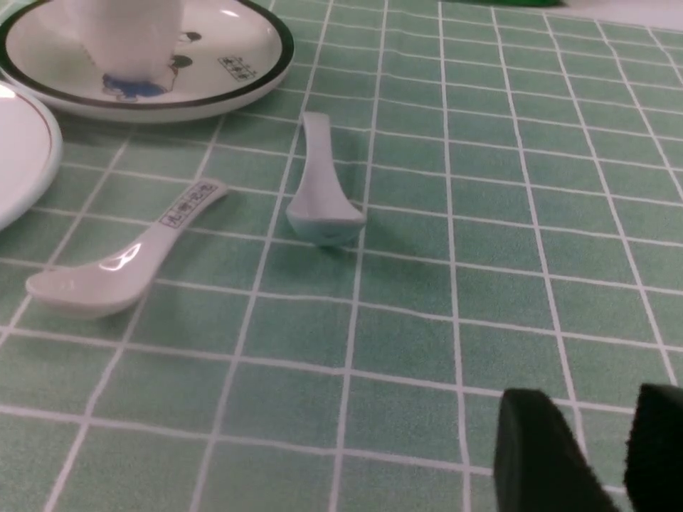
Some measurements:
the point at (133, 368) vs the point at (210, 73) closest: the point at (133, 368)
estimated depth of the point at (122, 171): 368 mm
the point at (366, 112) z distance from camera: 441 mm
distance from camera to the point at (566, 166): 413 mm
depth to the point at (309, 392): 268 mm
